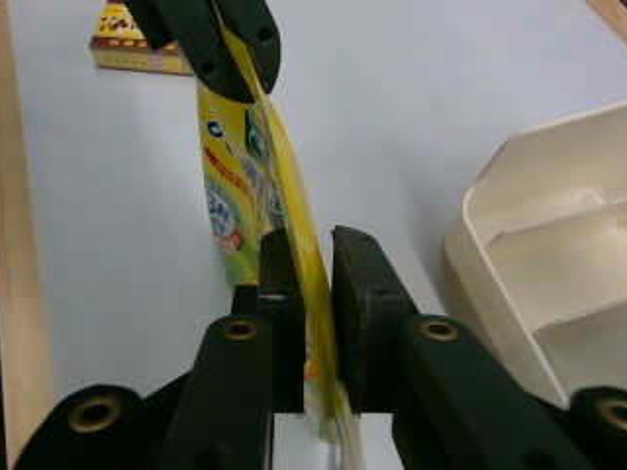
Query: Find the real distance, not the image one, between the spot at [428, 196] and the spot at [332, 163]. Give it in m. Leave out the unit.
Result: 0.071
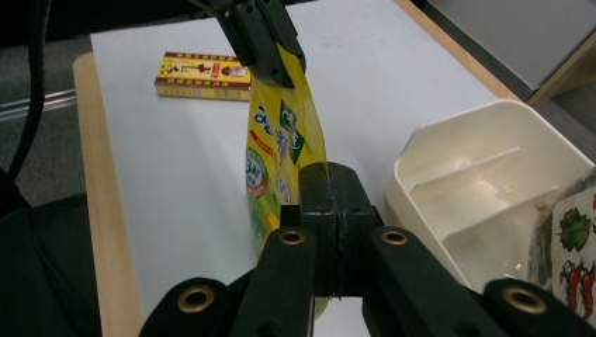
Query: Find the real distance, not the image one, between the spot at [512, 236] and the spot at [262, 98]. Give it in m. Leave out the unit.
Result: 0.297
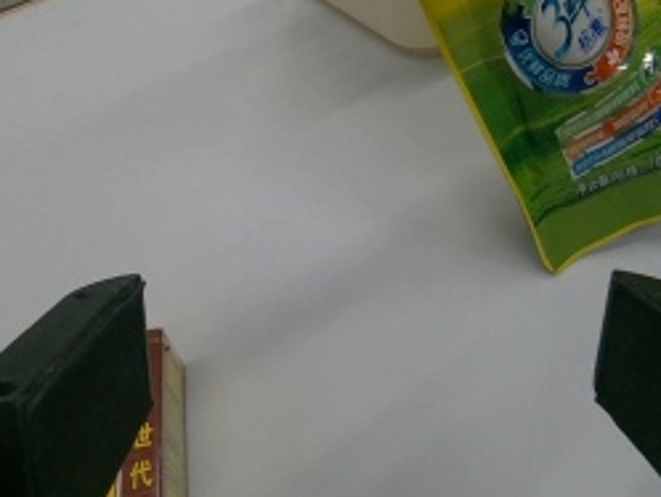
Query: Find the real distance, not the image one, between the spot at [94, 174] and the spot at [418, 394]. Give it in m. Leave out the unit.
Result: 0.181
